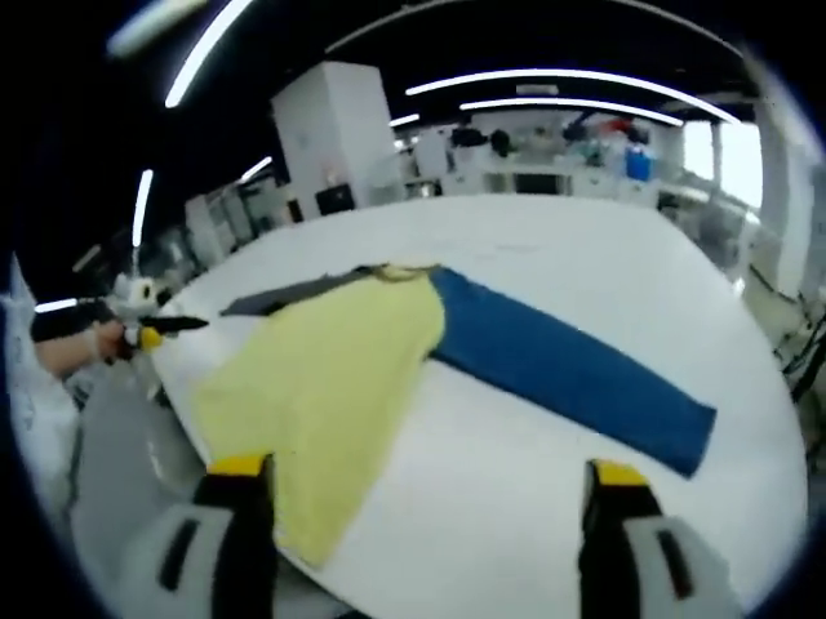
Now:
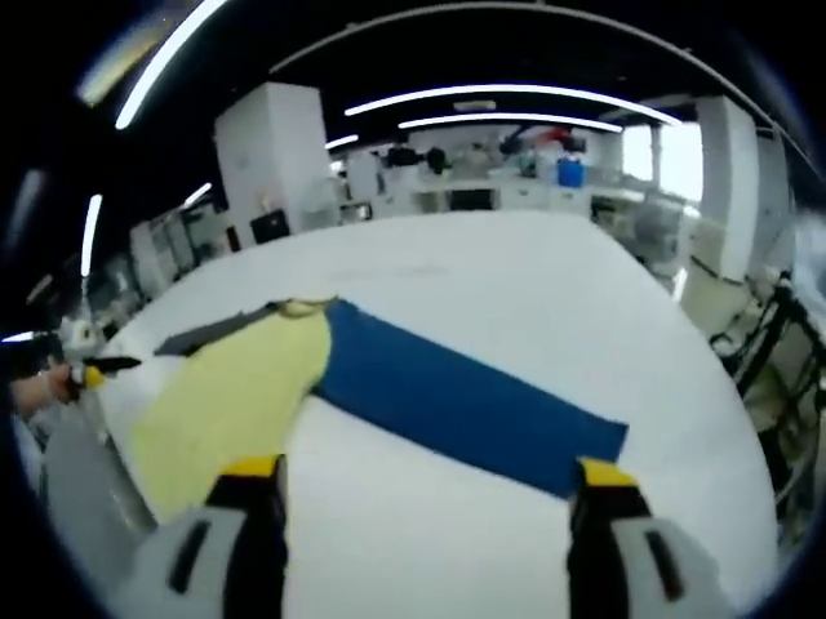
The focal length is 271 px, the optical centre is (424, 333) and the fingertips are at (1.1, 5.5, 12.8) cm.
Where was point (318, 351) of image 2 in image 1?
[428, 315]
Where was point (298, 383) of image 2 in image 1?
[410, 346]
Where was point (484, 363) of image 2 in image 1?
[601, 340]
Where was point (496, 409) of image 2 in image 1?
[616, 384]
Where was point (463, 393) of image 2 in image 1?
[587, 366]
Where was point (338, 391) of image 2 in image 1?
[461, 355]
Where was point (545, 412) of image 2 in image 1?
[653, 391]
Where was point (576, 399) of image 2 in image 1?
[675, 382]
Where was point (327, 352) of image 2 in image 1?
[440, 317]
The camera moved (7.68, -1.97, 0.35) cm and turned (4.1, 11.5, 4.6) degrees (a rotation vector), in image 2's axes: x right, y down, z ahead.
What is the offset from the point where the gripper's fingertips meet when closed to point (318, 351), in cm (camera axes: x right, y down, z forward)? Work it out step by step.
In image 1: (428, 315)
Lens distortion: too large to triangulate
Depth ≈ 34.4 cm
Right of the camera ≈ -14.3 cm
Down from the camera ≈ 2.5 cm
Offset = (right, down, depth) − fingertips = (-14.3, 2.5, 34.4) − (1.1, 5.5, 12.8) = (-15.4, -3.0, 21.6) cm
Between the fingers? no
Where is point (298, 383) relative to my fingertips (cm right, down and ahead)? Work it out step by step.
In image 1: (410, 346)
Lens distortion: too large to triangulate
Depth ≈ 29.6 cm
Right of the camera ≈ -15.1 cm
Down from the camera ≈ 6.1 cm
Offset = (right, down, depth) − fingertips = (-15.1, 6.1, 29.6) − (1.1, 5.5, 12.8) = (-16.2, 0.6, 16.8) cm
Between the fingers? no
